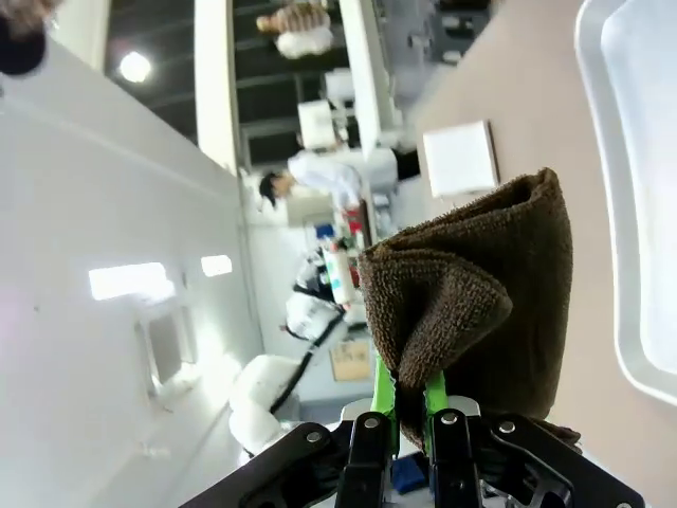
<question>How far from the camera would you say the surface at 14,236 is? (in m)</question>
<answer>About 1.430 metres from the camera.</answer>
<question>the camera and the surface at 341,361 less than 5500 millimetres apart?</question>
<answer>Yes</answer>
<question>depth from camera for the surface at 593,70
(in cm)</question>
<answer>Roughly 27.0 centimetres from the viewpoint.</answer>
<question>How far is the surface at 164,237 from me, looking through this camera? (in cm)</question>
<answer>Depth: 324.6 centimetres.</answer>
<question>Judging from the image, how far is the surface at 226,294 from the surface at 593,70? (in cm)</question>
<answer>Estimated: 477.1 centimetres.</answer>
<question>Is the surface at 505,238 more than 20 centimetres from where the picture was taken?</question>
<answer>No</answer>
